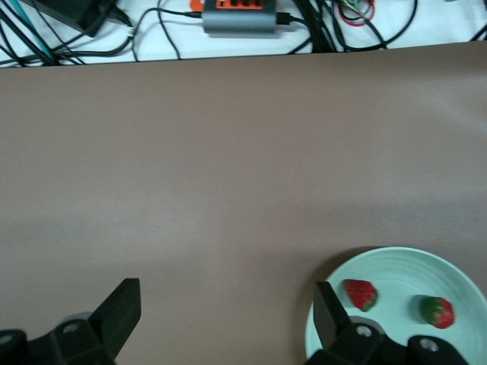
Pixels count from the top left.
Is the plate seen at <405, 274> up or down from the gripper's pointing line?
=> The gripper should go down.
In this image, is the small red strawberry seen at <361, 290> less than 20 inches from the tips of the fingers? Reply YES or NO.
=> YES
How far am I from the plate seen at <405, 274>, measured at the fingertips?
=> Distance is 0.261 meters.
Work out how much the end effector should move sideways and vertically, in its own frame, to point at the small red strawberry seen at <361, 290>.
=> You'd move 0.133 meters right and 0.063 meters down.
